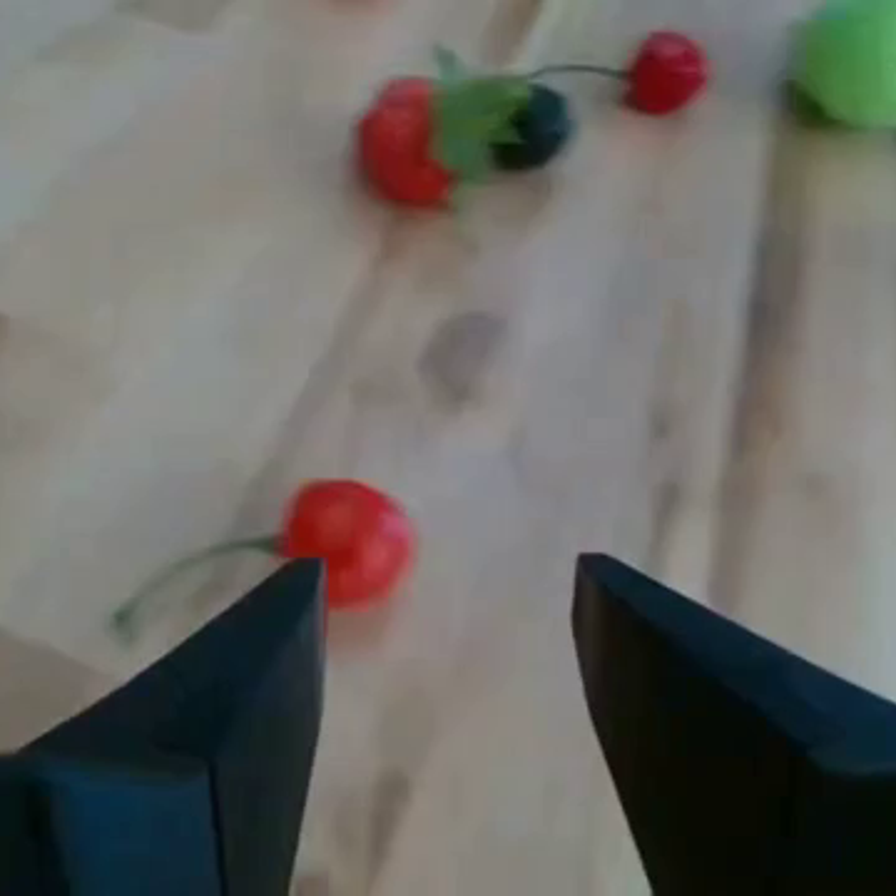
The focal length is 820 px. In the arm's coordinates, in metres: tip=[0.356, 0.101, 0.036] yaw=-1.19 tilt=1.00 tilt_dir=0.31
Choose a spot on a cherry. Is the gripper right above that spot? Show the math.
Cherry: pixel (347, 541)
Spot straight below the gripper: (411, 703)
Offset right in the image ≈ -0.014 m
Offset up in the image ≈ 0.022 m
Image right, in the arm's axes = (cos(yaw), sin(yaw)) = (cos(-1.19), sin(-1.19)) = (0.372, -0.928)
Image up, in the arm's axes = (-sin(yaw), cos(yaw)) = (0.928, 0.372)
Move = offset right × image right + offset up × image up = -0.014 × (0.372, -0.928) + 0.022 × (0.928, 0.372) = (0.015, 0.021) m
Goal = tip + move = (0.356, 0.101) + (0.015, 0.021) = (0.371, 0.122) m
Length of the move = √(0.015² + 0.021²) = 0.026 m
Lined up (within 0.02 m)? 0.026 ≥ 0.02, so no
